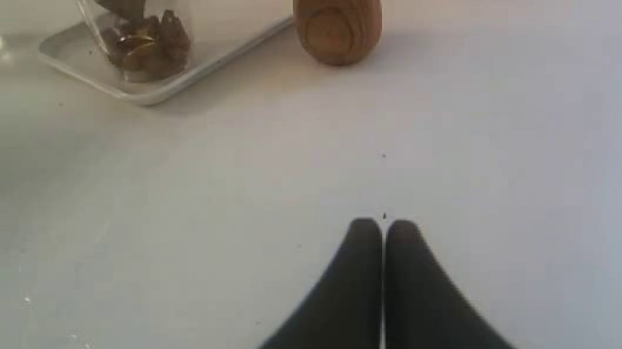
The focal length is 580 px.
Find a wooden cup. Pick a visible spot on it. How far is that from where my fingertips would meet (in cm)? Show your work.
Where the fingertips would meet: at (382, 287), depth ~ 12.0 cm
Wooden cup: at (338, 8), depth ~ 44.2 cm
Forward = object depth - fingertip depth = 44.2 - 12.0 = 32.2 cm
Right of the fingertips ~ -3.0 cm
Down from the fingertips ~ -12.3 cm
Distance = sqrt(forward**2 + right**2 + down**2) = sqrt(32.2**2 + (-3.0)**2 + (-12.3)**2) = 34.6 cm
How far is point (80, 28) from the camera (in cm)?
55.4
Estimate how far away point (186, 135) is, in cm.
41.5
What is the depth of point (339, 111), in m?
0.428
